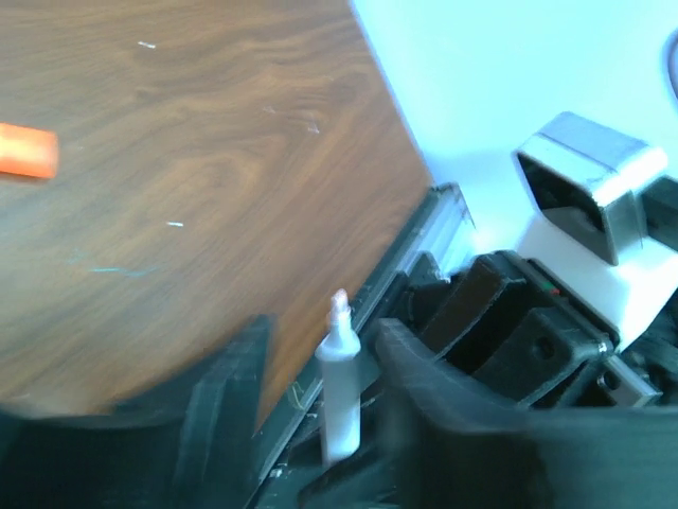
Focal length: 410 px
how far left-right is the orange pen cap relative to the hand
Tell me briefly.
Roughly 16.4 centimetres left.

